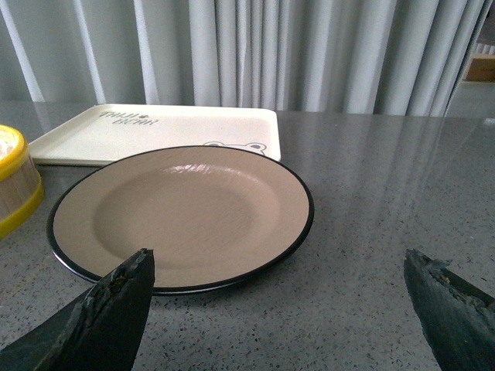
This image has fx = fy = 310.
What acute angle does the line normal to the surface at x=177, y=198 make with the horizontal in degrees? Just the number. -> 84
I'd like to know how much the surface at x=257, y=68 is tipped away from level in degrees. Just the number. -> 81
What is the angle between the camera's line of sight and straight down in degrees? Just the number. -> 61
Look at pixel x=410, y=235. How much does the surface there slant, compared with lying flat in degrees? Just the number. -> 0
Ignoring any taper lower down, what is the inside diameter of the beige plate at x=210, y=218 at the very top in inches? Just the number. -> 8
